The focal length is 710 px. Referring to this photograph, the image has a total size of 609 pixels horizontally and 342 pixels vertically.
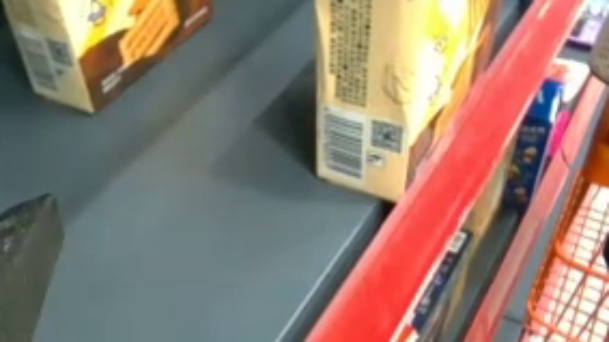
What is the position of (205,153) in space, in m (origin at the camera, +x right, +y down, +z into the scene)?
(-0.051, -0.008, 0.362)

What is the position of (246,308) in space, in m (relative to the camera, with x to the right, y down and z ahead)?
(-0.024, 0.057, 0.289)

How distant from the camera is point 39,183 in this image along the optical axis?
34.7cm

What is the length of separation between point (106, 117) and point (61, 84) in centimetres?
3.1

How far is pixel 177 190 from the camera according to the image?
34.1 cm

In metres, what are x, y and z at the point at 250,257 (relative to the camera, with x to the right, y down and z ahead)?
(-0.024, 0.038, 0.310)

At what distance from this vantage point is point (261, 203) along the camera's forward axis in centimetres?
33.5

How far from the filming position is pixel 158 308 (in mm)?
287

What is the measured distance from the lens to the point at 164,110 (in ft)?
1.283

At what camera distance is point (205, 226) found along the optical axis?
1.061ft

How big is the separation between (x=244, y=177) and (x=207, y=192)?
0.066 ft

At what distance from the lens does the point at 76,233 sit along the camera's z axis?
0.320m

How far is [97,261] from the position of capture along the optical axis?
1.008 feet

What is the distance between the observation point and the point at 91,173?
0.352 meters
